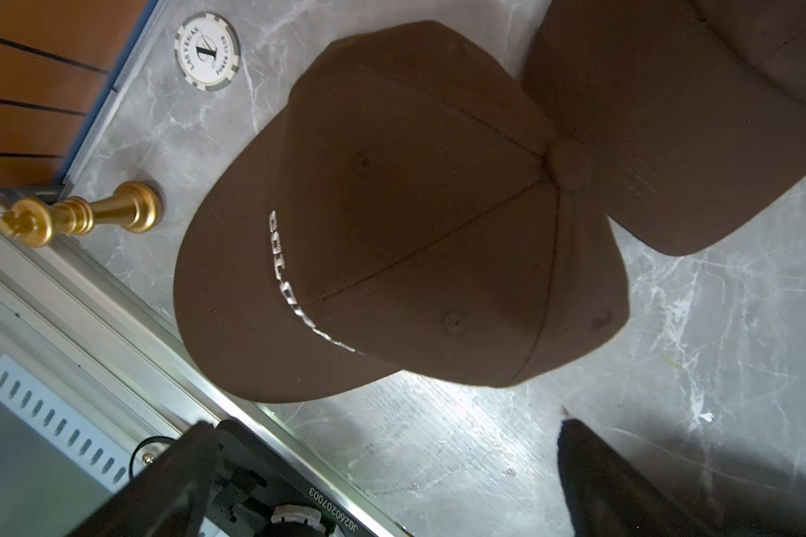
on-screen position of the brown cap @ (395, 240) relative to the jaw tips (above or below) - Above
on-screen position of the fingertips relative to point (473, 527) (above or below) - Above
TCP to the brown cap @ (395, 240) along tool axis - 3.8 centimeters
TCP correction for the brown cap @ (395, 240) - Right: 0.2 centimeters / up: 3.7 centimeters
